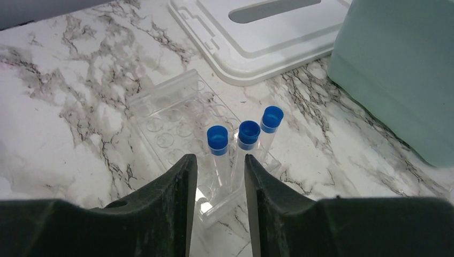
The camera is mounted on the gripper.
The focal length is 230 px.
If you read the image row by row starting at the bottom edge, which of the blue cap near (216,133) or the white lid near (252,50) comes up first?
The blue cap.
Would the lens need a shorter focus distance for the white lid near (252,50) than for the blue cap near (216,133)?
No.
